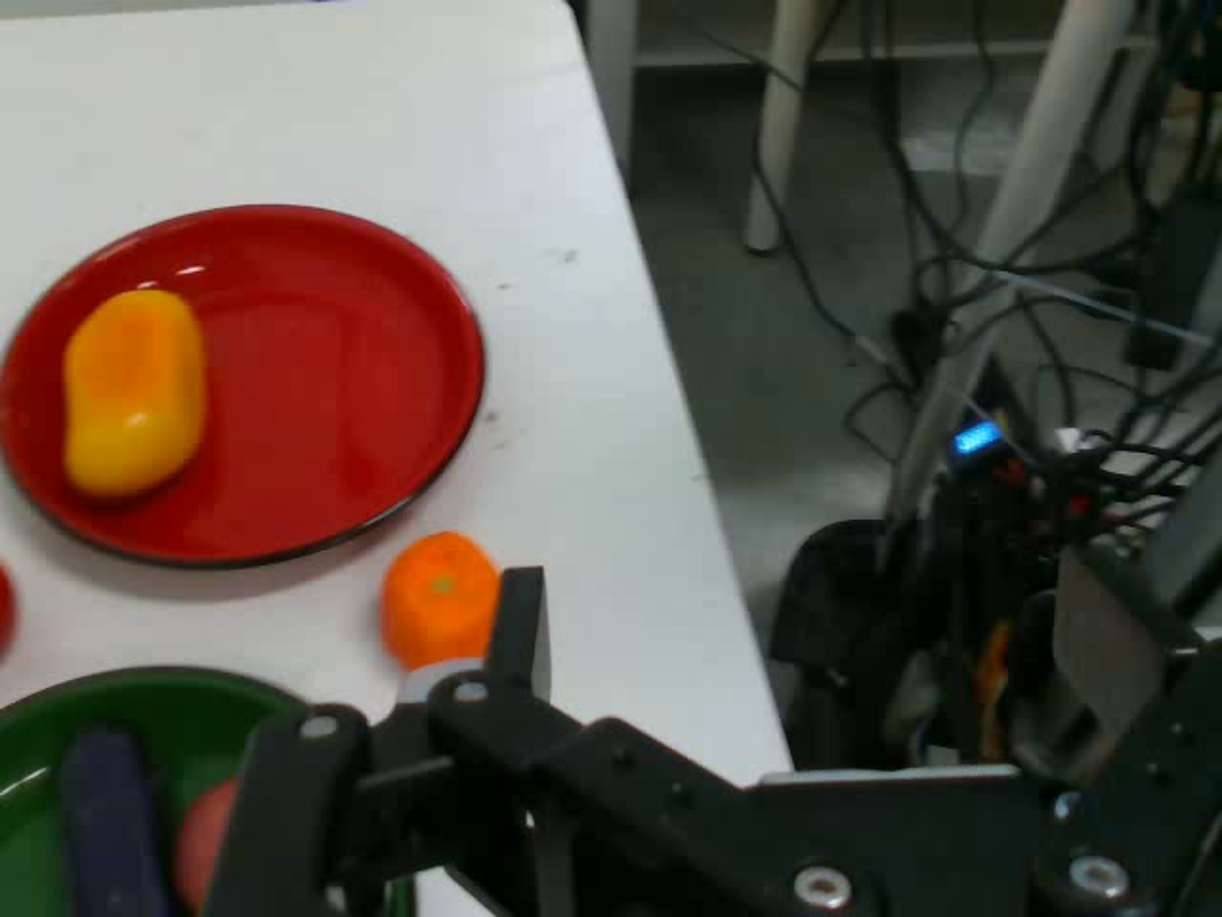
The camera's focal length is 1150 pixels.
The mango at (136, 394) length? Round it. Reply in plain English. The actual length of the mango at (136, 394) is close to 11 cm.
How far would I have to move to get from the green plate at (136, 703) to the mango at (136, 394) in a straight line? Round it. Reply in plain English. The green plate at (136, 703) and the mango at (136, 394) are 15 cm apart.
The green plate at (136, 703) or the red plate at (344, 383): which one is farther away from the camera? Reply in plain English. Of the green plate at (136, 703) and the red plate at (344, 383), the one with the larger depth is the red plate.
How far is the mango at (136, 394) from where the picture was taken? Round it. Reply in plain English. The picture puts the mango at (136, 394) at a depth of 56 cm.
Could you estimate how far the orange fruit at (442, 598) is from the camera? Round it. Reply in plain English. From the lens, the orange fruit at (442, 598) is about 50 cm away.
